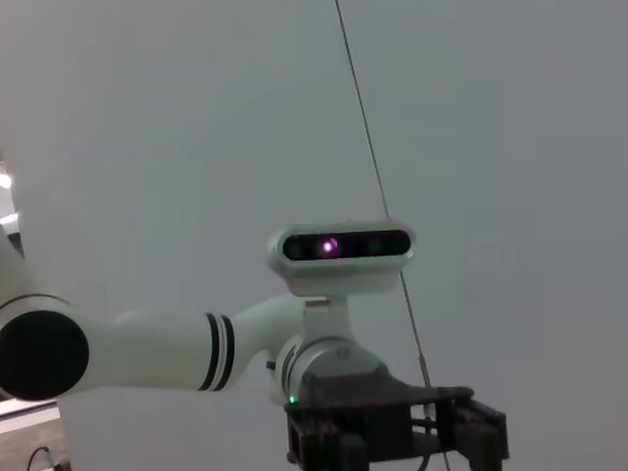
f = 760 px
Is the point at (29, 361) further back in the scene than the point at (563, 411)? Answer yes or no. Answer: No
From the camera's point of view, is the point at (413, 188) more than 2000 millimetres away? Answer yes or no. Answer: No
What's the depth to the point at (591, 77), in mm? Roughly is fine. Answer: 797
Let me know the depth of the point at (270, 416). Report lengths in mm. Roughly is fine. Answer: 787
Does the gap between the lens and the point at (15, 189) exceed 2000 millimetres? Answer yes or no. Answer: No
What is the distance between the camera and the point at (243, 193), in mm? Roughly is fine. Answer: 796
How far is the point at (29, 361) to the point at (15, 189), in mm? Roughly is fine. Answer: 387
